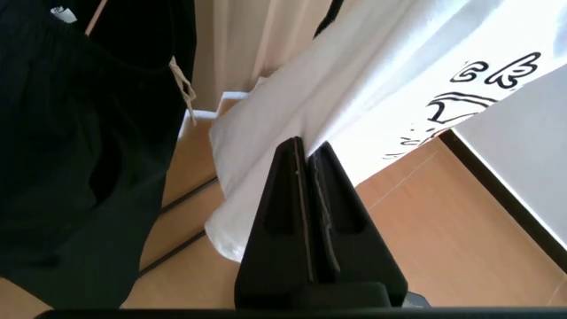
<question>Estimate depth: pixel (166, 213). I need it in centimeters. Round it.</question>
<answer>112 centimeters</answer>
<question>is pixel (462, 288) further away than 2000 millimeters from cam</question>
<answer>nope</answer>
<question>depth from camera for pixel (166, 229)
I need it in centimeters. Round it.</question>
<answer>110 centimeters</answer>
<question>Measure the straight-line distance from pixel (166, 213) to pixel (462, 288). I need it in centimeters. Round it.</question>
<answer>127 centimeters</answer>
